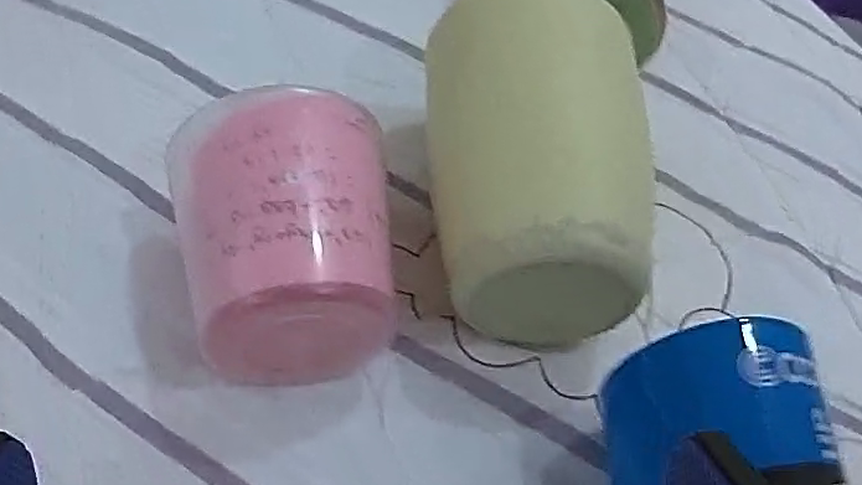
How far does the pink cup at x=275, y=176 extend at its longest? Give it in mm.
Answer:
87 mm
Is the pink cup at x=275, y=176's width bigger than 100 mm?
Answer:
no
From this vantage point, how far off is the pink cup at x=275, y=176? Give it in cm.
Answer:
20.7 cm
